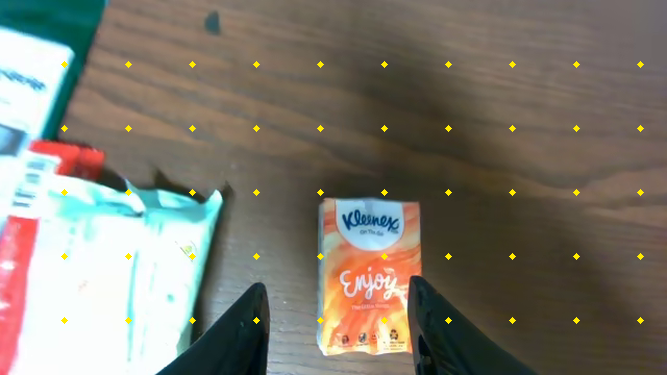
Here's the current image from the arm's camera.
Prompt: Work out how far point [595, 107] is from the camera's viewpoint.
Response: approximately 23.8 cm

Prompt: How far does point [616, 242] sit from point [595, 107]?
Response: approximately 9.4 cm

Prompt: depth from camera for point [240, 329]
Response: approximately 6.8 cm

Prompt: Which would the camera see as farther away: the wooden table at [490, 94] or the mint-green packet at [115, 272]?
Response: the wooden table

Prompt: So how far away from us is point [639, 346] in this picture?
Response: approximately 20.8 cm

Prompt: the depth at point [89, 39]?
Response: approximately 19.0 cm

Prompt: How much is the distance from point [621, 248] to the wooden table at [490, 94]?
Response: approximately 13.3 cm

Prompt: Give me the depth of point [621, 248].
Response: approximately 22.0 cm

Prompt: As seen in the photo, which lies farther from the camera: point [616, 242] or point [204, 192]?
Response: point [616, 242]

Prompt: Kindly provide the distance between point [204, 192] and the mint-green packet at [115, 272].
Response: approximately 5.8 cm

